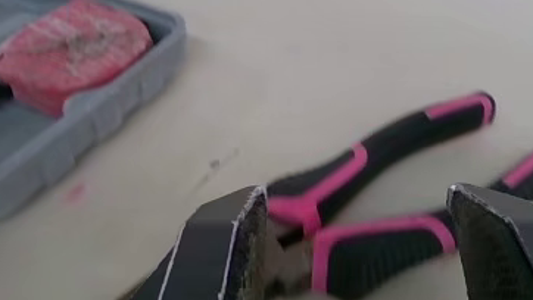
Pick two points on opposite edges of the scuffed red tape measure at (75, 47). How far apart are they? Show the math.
Real span: about 5.9 cm
Edges: (13, 91), (127, 12)
Span in pixels = sqrt((127 - 13)^2 + (91 - 12)^2) = 139 px
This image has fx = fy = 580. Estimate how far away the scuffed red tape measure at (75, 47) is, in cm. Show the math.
Depth = focal length * real span / span in pixels = 580 * 5.9 / 139 = 24.6 cm
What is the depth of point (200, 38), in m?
0.266
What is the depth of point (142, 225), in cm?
18.9
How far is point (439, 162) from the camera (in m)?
0.207
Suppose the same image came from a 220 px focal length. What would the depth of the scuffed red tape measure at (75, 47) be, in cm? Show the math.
Depth = focal length * real span / span in pixels = 220 * 5.9 / 139 = 9.3 cm
